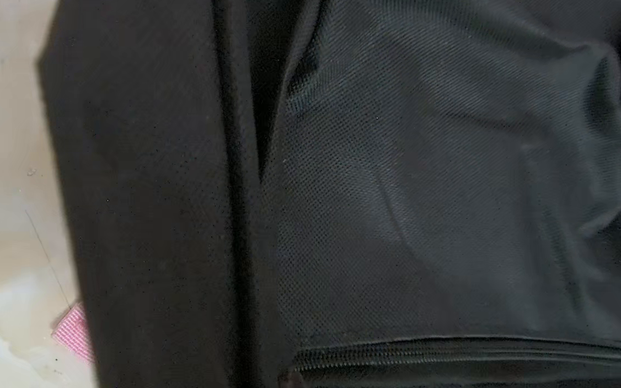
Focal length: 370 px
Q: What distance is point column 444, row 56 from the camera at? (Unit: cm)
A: 15.5
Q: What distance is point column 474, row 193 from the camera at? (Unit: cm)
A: 16.3
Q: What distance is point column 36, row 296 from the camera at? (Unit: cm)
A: 13.9
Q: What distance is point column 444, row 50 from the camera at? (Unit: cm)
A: 15.4
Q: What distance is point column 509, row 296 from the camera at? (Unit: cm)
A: 17.4
